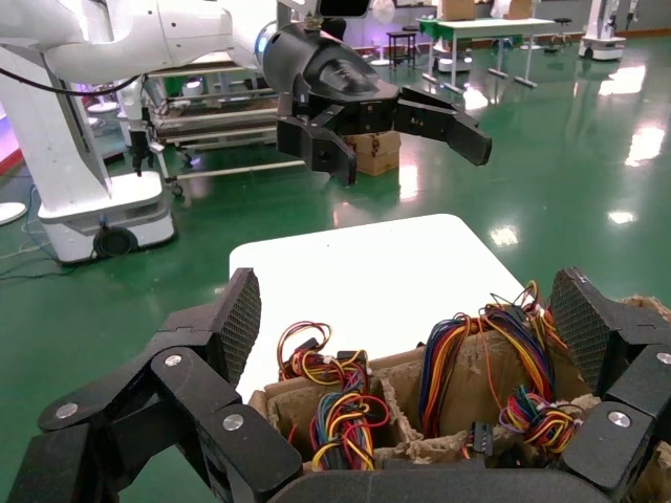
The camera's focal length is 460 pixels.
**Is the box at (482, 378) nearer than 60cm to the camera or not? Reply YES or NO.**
YES

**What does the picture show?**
A robot gripper's view of a divided cardboard box of colourful wire bundles by a white table, with another robot arm beyond it in a green-floored room.

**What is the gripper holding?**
Nothing visible between its open fingers is gripped.

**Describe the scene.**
A cardboard box with dividers, holding bundles of colourful wires, sits at the edge of a white tabletop between the black fingers of a gripper. Another robot arm with a black gripper reaches in from the upper left. Behind them is a large room with a shiny green floor, other robots, a cart and tables.

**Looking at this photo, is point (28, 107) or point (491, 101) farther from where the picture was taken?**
point (491, 101)

